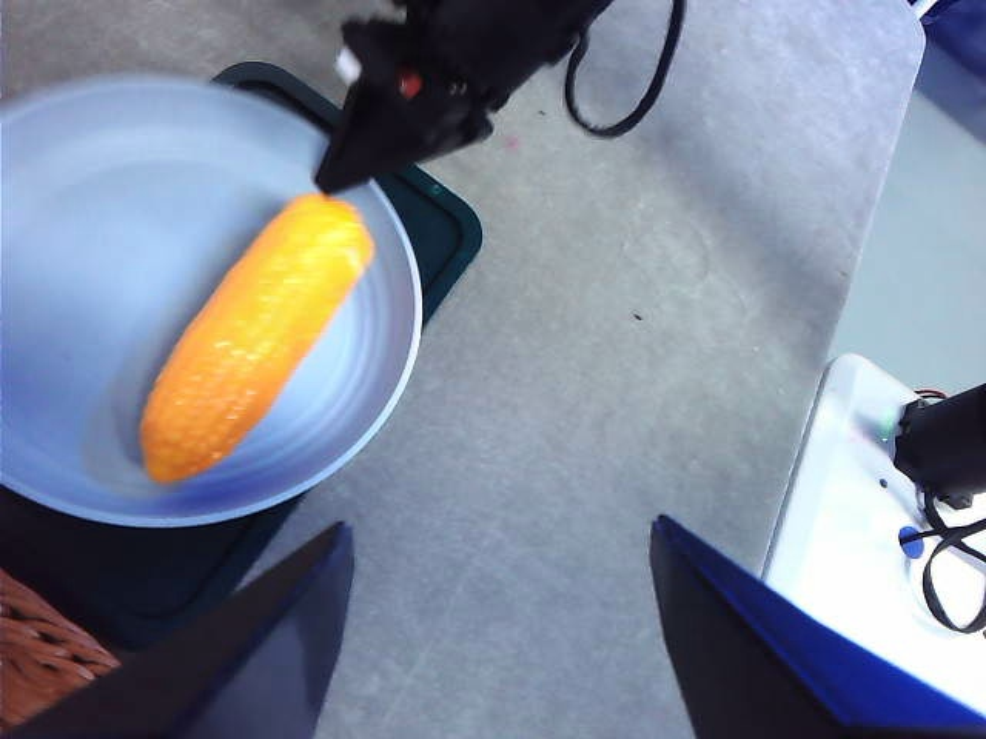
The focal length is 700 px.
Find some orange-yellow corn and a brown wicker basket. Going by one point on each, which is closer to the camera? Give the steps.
Orange-yellow corn: at (254, 354), depth ≈ 28.5 cm
Brown wicker basket: at (39, 664), depth ≈ 21.5 cm
Depths: 21.5 < 28.5
Closer to the camera: brown wicker basket
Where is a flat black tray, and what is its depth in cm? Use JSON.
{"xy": [449, 231], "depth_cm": 39.6}
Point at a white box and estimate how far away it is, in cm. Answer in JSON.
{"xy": [878, 510], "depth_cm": 43.7}
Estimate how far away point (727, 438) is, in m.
0.418
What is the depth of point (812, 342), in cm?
47.2
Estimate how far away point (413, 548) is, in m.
0.328
